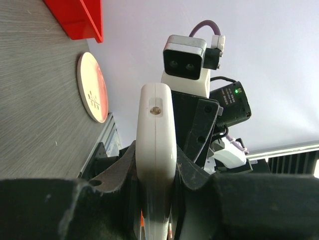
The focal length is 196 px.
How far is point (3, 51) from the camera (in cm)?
26.4
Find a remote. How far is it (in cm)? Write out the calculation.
Position in the image: (155, 135)
Edge pixels: (135, 161), (176, 161)
Span in pixels = 176 - 135 = 41 px
Actual span ≈ 1.7 cm
Distance = focal length * actual span / span in pixels = 196 * 1.7 / 41 = 8.1 cm
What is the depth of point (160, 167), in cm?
7.9
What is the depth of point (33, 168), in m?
0.287
